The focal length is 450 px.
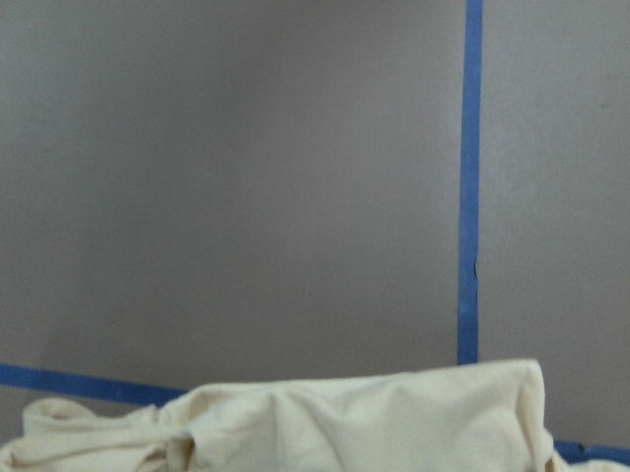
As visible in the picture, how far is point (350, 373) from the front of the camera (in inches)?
8.58

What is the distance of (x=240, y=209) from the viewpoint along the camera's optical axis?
0.244 meters

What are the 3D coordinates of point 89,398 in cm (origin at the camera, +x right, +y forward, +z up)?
(-10.9, 21.8, -7.9)

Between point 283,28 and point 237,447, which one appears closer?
point 237,447

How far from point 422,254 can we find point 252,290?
0.292 feet

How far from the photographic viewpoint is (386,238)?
9.33 inches

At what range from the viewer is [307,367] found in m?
0.219

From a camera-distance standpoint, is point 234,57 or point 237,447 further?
point 234,57

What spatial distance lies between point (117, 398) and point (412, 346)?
144mm

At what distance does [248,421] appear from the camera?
0.192 meters

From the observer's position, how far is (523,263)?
0.231 meters

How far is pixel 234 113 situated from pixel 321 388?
0.517 feet

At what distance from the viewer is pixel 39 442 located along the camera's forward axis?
17.7 centimetres

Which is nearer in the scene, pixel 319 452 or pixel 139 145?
pixel 319 452

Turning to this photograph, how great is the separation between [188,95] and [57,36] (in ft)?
0.314

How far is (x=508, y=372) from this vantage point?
0.201 m

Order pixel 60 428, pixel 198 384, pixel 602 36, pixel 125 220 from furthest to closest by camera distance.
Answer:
pixel 602 36
pixel 125 220
pixel 198 384
pixel 60 428

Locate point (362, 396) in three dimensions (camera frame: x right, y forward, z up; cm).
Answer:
(2.0, 19.6, -7.0)

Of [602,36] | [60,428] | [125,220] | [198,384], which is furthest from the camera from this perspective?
[602,36]

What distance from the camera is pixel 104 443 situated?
18.1cm

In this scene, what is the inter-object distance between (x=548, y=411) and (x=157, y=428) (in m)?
0.174

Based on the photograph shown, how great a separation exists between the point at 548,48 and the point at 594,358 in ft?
0.579

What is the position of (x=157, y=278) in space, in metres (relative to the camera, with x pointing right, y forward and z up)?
(-0.081, 0.234, -0.023)
